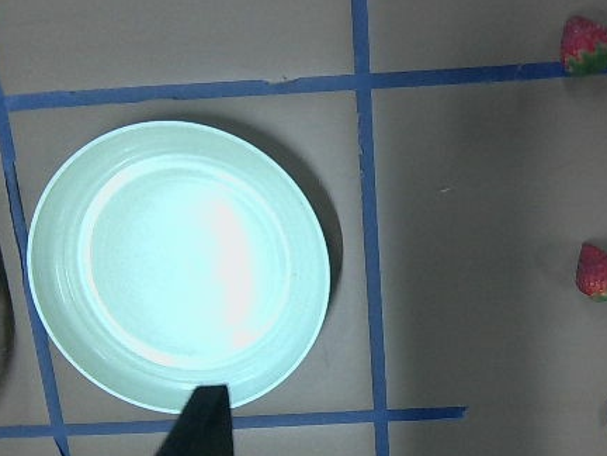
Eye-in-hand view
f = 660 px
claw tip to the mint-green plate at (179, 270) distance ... 12.8 inches
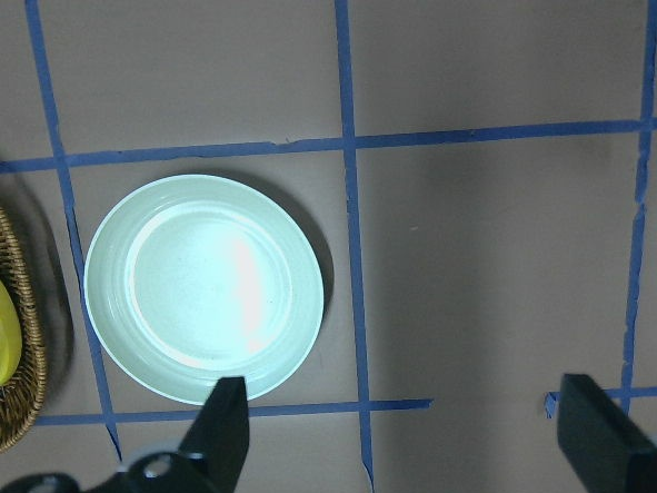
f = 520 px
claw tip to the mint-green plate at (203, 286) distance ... 12.8 inches
